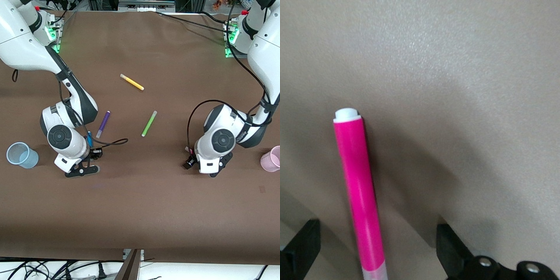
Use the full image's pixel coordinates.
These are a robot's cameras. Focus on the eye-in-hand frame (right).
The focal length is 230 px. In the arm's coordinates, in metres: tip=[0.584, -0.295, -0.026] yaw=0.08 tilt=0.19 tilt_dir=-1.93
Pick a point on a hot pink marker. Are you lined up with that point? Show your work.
Hot pink marker: pixel (357, 192)
Going straight down, the gripper lands at: (379, 227)
Error right in the picture ~ -0.008 m
Error up in the picture ~ 0.042 m
Picture right, in the arm's axes = (cos(yaw), sin(yaw)) = (cos(0.08), sin(0.08)) = (0.997, 0.080)
Picture up, in the arm's axes = (-sin(yaw), cos(yaw)) = (-0.080, 0.997)
Move = error right * picture right + error up * picture up = -0.008 * (0.997, 0.080) + 0.042 * (-0.080, 0.997) = (-0.011, 0.041) m
Goal = tip + move = (0.584, -0.295) + (-0.011, 0.041) = (0.573, -0.254) m
Distance to move = sqrt((-0.011)**2 + 0.041**2) = 0.042 m
Lined up (within 0.02 m)? 0.042 >= 0.02, so no
